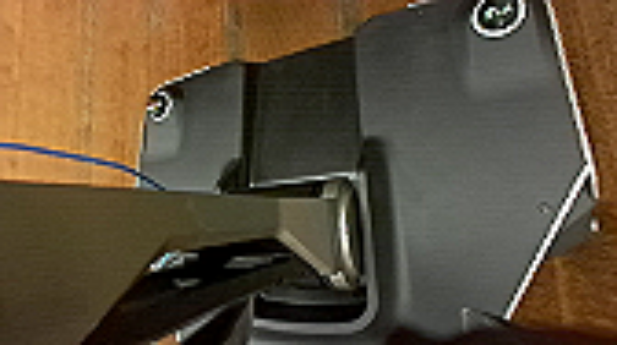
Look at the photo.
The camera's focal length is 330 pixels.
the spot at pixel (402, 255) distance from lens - 36.7 centimeters
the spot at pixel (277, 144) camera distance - 50.9 centimeters
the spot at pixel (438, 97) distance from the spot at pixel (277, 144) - 23.7 centimeters
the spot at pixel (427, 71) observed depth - 40.8 centimeters
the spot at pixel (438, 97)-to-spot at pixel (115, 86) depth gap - 70.1 centimeters
